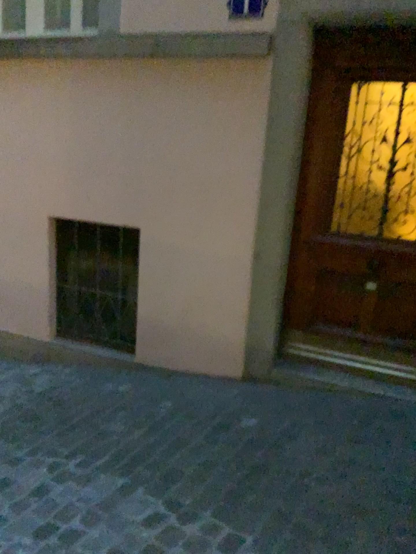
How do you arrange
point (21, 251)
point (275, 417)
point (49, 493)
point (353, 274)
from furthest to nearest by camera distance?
point (21, 251) > point (353, 274) > point (275, 417) > point (49, 493)

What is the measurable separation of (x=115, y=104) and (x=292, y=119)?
3.80ft

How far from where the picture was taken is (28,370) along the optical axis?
132 inches

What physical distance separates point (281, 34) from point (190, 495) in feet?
7.73

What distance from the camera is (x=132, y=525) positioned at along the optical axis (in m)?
1.76

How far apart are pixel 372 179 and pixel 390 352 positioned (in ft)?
3.50

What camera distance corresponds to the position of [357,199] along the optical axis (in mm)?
2822

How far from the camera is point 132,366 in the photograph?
3.30m

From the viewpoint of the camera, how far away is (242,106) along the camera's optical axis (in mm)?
2723

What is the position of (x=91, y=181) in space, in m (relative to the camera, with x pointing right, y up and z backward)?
(-0.79, 0.61, -3.19)

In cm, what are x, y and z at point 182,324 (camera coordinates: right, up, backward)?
(-17, -36, -314)

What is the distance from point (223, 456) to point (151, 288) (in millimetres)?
1326

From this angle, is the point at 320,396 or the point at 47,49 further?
the point at 47,49

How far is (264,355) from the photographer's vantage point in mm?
2971

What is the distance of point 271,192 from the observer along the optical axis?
8.97 ft

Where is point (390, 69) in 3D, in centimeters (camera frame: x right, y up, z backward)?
(101, 112, -258)

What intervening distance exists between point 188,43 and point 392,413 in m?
2.38

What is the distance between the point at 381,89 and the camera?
8.69 ft

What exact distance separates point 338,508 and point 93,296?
2.35 m

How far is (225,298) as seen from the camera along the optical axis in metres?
2.99

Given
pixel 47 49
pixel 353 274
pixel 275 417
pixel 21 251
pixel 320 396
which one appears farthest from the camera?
pixel 21 251

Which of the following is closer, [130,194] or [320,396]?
[320,396]
